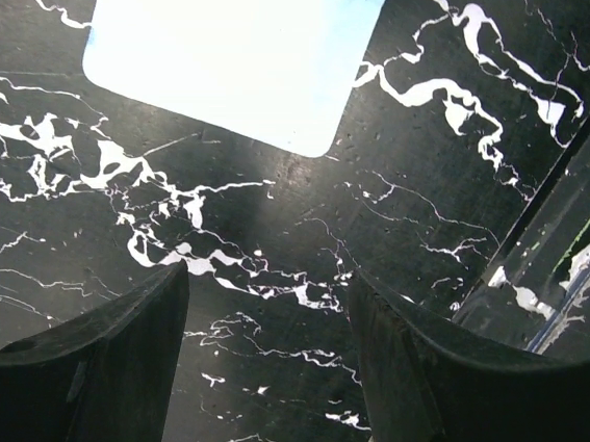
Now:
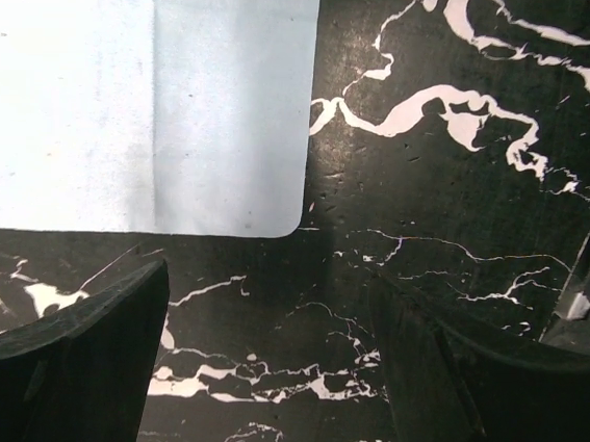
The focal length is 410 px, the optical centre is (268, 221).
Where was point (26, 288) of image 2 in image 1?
[98, 142]
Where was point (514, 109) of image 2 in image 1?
[490, 113]
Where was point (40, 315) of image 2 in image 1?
[101, 168]
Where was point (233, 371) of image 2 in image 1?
[239, 262]
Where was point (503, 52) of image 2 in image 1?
[493, 70]
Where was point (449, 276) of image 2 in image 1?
[418, 225]
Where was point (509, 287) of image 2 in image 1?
[456, 247]
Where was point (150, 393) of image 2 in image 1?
[167, 264]
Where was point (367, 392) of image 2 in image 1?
[336, 307]
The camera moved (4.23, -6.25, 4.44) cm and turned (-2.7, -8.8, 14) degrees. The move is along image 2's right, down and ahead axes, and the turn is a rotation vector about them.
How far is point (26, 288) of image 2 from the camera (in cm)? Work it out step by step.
Same point in image 1: (98, 142)
Lens distortion: small
Without the rotation = (98, 142) rotated by (2.7, 8.8, -14) degrees = (151, 161)
Shift in y = 161 − 288 = -127 px
Pixels from centre = 161 − 221 = -60 px
Depth = (focal length × move down − pixels from centre × move ahead) / shift = (410 × (-6.25) − (-60) × 4.44) / (-127) = (-2562.5 − (-266.4)) / (-127) = -2296.1 / (-127) = 18.1 cm
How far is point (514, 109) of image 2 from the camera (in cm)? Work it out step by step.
Same point in image 1: (490, 113)
Lens distortion: small
Without the rotation = (490, 113) rotated by (2.7, 8.8, -14) degrees = (543, 15)
Shift in y = 15 − 109 = -94 px
Pixels from centre = 15 − 221 = -206 px
Depth = (focal length × move down − pixels from centre × move ahead) / shift = (410 × (-6.25) − (-206) × 4.44) / (-94) = (-2562.5 − (-914.64)) / (-94) = -1647.86 / (-94) = 17.5 cm
